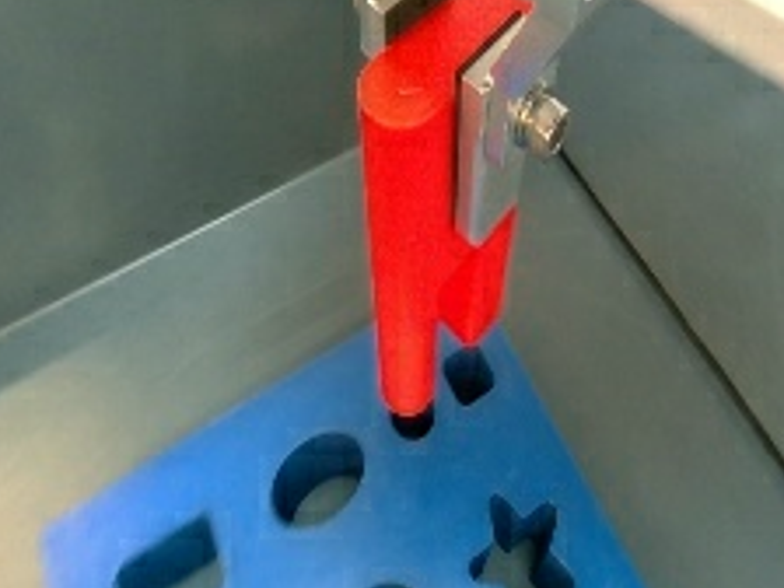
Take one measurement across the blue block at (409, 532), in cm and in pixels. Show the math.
Real size ≈ 25.7 cm
Edges: (47, 532), (610, 532)
Apparent size = 610 - 47 = 563 px
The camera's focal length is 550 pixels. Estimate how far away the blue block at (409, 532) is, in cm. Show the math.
Depth = focal length * real size / apparent size = 550 * 25.7 / 563 = 25.1 cm
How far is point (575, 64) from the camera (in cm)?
40.3
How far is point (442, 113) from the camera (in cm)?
11.9
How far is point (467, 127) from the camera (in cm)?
12.2
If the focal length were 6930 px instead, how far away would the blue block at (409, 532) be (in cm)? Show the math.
Depth = focal length * real size / apparent size = 6930 * 25.7 / 563 = 316.3 cm
